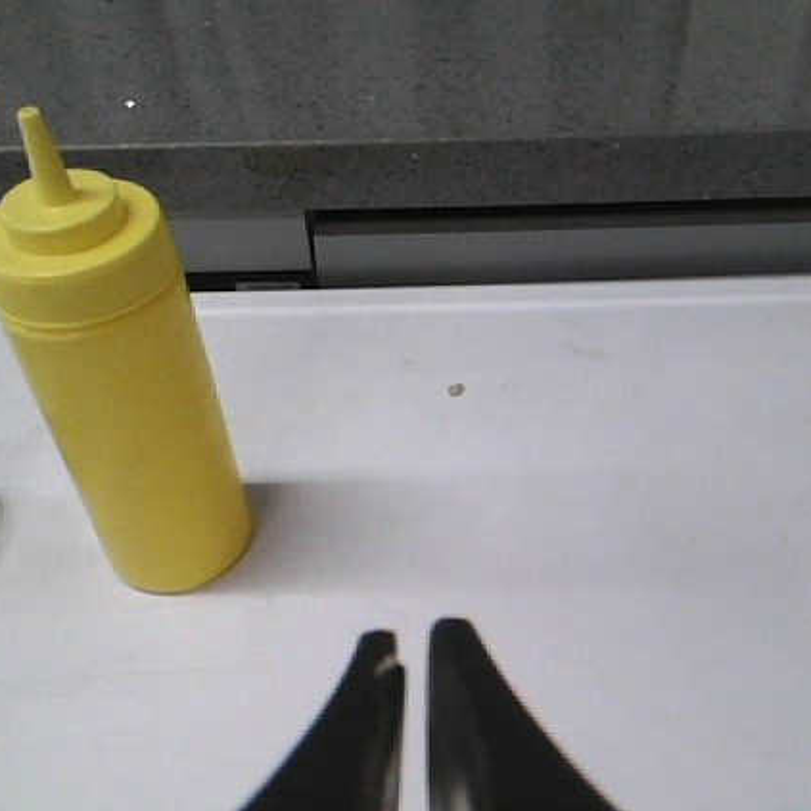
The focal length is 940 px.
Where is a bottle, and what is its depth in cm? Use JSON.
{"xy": [77, 254], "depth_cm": 29.3}
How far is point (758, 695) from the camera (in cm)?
35.5
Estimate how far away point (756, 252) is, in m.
0.544
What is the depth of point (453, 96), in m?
0.521
